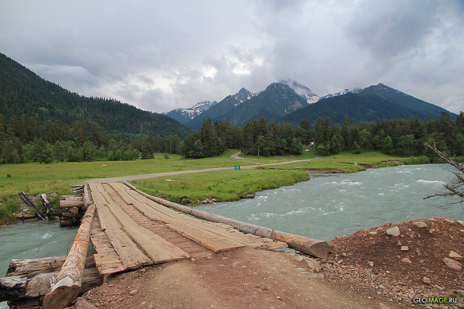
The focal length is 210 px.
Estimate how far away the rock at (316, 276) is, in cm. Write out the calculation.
Edges: (311, 275), (324, 276)
Physical span ≈ 30.5 cm
Apparent span = √((324 - 311)² + (276 - 275)²) = 13 px
Depth = focal length · physical span / apparent span = 210 · 30.5 / 13 = 492.7 cm
